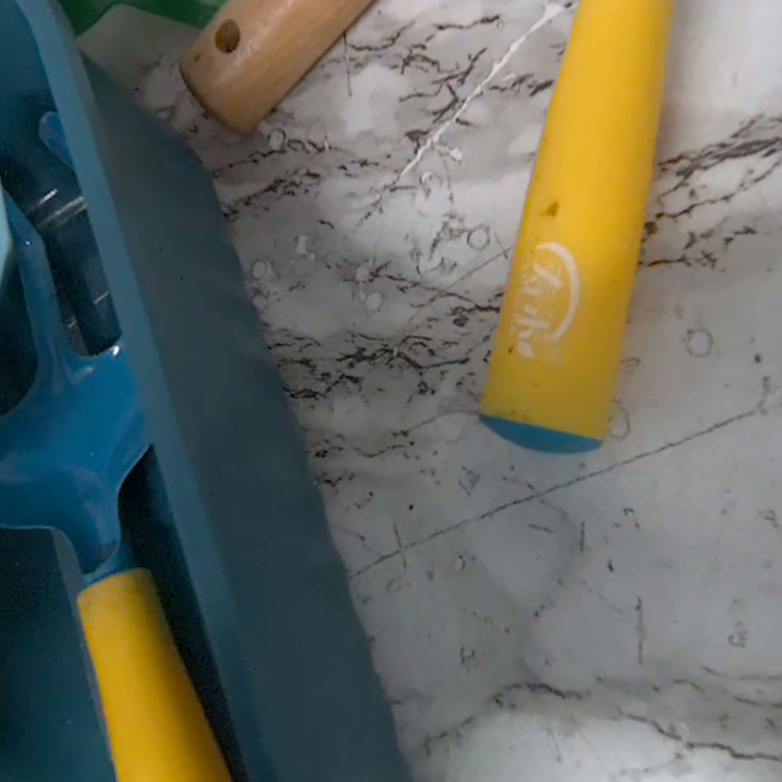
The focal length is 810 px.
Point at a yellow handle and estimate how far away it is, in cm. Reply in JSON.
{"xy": [561, 329], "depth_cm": 14.9}
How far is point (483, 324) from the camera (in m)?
0.184
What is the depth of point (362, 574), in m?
0.188
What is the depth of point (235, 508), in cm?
14.3
